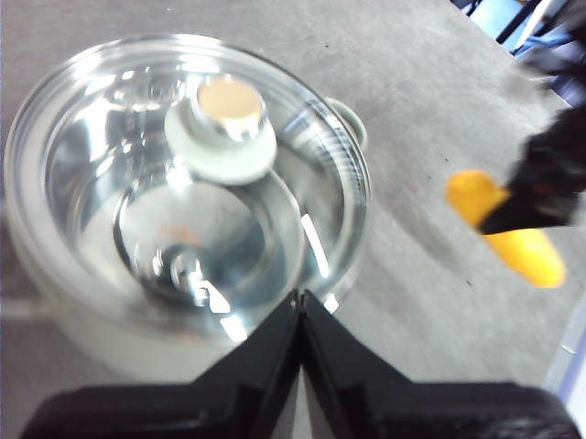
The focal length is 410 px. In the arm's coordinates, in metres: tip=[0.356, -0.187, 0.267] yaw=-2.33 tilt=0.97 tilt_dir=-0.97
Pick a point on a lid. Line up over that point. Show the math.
Lid: pixel (135, 217)
Where the gripper would land: (212, 419)
Gap right in the picture: about -0.085 m
Gap up in the picture: about 0.140 m
Picture right, in the arm's axes = (cos(yaw), sin(yaw)) = (cos(-2.33), sin(-2.33)) = (-0.688, -0.725)
Picture up, in the arm's axes = (-sin(yaw), cos(yaw)) = (0.725, -0.688)
Move = gap right * picture right + gap up * picture up = -0.085 * (-0.688, -0.725) + 0.140 * (0.725, -0.688) = (0.160, -0.035) m
New position = tip + move = (0.356, -0.187) + (0.160, -0.035) = (0.516, -0.222) m
Distance to move = sqrt(0.160^2 + (-0.035)^2) = 0.164 m
Lined up before the move (within 0.02 m)? 0.164 >= 0.02, so no
